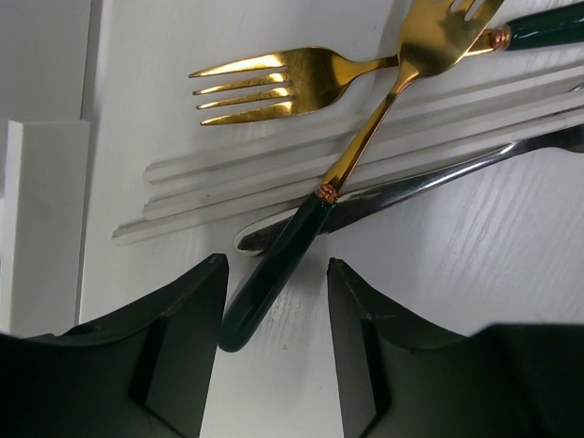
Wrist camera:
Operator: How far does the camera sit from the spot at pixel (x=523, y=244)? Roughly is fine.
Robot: It's about 15 cm away.
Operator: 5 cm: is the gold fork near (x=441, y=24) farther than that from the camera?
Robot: yes
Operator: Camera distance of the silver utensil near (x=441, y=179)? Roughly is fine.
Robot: Its depth is about 15 cm.
